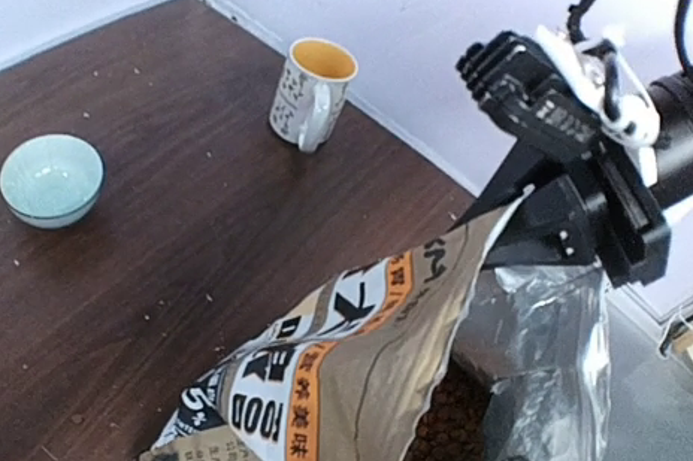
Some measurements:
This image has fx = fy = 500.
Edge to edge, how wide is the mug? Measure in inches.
3
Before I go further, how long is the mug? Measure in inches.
5
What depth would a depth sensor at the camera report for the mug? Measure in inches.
23
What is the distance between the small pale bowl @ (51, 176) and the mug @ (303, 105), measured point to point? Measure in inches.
12
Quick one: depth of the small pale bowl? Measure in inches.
19
